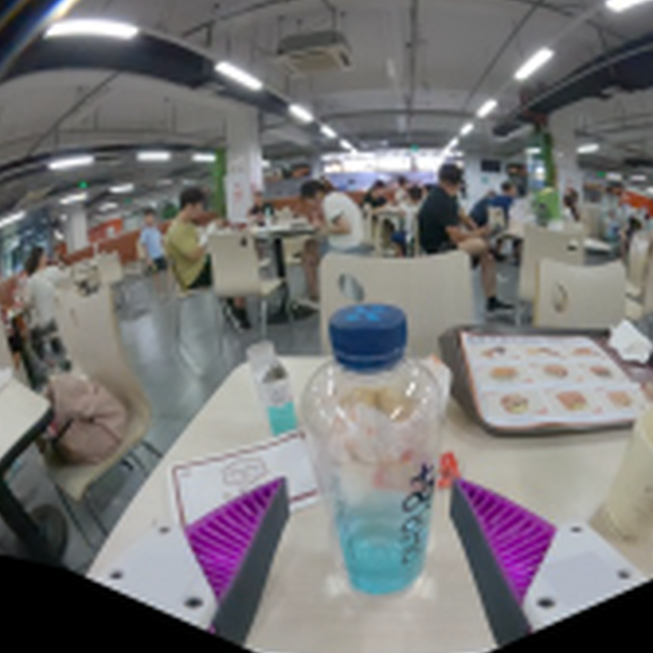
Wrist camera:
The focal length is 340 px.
Looking through the camera, the tray at pixel (553, 385) is about 39.3 cm away.
The segment joining the tray at pixel (553, 385) and the white table at pixel (459, 584) has a length of 32.3 cm.
Of the two, the small bottle at pixel (279, 400) and the surface at (553, 205), the one nearest the camera is the small bottle at pixel (279, 400).
The picture puts the white table at pixel (459, 584) at a depth of 18.4 cm.
The real-world distance between the surface at (256, 322) and the small bottle at pixel (279, 400) is approximately 279.5 cm.
The distance from the camera to the surface at (643, 303) is 130.6 cm.
